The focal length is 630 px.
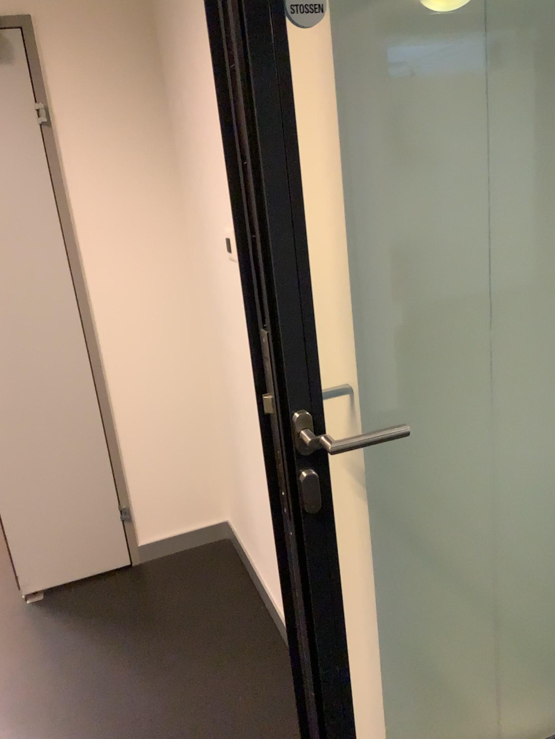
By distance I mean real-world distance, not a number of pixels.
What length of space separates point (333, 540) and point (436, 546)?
0.32 meters

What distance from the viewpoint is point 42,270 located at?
2193 millimetres

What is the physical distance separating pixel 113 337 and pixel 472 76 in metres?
1.66

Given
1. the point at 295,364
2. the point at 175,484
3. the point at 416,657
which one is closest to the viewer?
the point at 295,364

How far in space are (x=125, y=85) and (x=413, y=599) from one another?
1866 millimetres

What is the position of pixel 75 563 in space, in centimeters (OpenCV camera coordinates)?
(-81, 78, 251)

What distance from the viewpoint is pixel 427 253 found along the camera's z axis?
3.61 ft

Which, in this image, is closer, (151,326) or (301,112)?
(301,112)

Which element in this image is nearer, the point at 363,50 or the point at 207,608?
the point at 363,50

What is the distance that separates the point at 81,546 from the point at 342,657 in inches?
65.7

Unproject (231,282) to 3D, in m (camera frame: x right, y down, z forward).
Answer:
(-0.15, -0.28, 2.00)

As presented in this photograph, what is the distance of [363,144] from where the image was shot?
101 centimetres

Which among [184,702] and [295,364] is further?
[184,702]

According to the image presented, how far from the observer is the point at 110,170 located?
2207 millimetres

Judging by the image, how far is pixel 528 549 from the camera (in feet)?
4.44

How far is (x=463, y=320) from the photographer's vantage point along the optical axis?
1.16 metres

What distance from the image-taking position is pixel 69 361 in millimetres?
2308

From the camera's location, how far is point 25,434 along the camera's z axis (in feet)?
7.59

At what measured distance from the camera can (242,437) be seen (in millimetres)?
2035

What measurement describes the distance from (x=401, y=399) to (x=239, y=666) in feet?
4.01

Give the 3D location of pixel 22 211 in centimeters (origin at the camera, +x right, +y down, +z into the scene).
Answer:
(-87, -54, 213)

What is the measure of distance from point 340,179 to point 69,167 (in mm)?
1441

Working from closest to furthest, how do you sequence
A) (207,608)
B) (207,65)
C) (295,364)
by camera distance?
(295,364) < (207,65) < (207,608)
